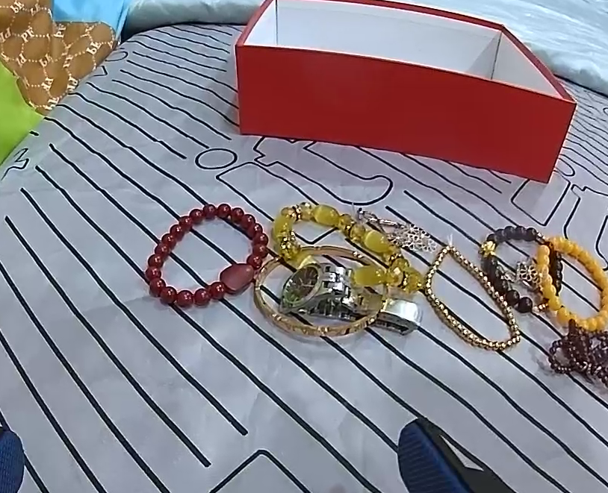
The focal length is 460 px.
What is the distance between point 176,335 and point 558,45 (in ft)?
1.91

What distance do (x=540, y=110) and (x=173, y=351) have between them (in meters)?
0.26

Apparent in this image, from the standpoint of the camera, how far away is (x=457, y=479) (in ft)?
0.28

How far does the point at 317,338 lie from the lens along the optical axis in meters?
0.20

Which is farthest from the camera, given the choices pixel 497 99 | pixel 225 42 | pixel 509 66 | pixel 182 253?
pixel 225 42

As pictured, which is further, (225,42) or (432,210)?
(225,42)

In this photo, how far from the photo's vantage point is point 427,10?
1.285 ft

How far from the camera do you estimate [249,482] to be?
14.7cm

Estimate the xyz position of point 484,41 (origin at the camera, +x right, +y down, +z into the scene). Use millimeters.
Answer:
(187, -203, 401)

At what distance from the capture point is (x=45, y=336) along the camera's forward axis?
0.18 meters

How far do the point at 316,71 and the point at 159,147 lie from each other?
0.373 ft

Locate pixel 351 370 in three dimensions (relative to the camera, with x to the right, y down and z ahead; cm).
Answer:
(2.1, 5.1, 18.6)

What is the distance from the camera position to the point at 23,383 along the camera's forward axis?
16.2cm

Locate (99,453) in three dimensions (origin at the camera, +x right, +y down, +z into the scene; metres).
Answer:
(-0.074, 0.078, 0.147)

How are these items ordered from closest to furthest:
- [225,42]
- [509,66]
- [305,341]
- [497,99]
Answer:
[305,341] < [497,99] < [509,66] < [225,42]

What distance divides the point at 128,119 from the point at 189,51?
153 mm

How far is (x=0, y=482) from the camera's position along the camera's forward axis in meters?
0.08

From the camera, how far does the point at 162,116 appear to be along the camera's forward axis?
32.0 centimetres

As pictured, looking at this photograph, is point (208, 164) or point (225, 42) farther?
point (225, 42)

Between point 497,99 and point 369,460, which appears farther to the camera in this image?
point 497,99

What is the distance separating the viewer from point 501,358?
19.7 cm

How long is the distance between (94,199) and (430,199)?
0.655 feet

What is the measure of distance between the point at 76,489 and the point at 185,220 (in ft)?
0.48
